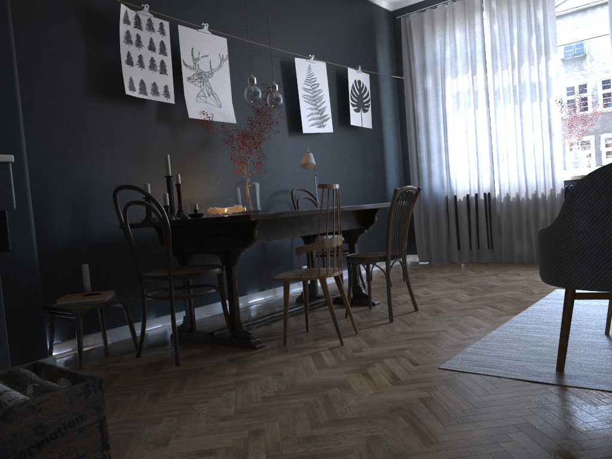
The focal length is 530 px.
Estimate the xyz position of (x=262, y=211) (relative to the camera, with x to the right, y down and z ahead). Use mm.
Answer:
(-365, -222, 4405)

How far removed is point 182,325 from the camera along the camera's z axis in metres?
3.22

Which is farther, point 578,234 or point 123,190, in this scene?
point 123,190

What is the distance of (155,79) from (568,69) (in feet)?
13.4

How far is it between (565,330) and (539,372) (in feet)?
0.65

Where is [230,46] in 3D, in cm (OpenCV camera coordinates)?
(-60, -151, 418)

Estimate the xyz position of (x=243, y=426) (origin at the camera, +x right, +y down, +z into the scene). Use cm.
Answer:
(-22, 65, 183)

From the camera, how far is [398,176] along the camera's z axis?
6.24 meters

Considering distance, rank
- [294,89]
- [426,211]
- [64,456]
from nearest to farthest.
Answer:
[64,456], [294,89], [426,211]

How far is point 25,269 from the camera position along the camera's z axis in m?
2.63

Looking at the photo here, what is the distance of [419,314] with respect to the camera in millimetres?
3386

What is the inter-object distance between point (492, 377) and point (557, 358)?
27 cm

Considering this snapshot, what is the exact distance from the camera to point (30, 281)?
2.65 m

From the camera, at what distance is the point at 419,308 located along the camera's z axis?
11.7 feet

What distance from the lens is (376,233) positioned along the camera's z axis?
581cm

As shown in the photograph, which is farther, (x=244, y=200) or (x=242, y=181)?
(x=242, y=181)

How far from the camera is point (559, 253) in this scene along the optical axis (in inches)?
78.2

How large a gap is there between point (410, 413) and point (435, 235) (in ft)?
14.2

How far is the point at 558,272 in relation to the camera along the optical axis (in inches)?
78.7

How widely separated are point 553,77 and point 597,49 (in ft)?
1.87

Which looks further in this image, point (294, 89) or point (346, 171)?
point (346, 171)

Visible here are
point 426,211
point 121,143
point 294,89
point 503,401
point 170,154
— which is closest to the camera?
point 503,401

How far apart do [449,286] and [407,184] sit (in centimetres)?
220
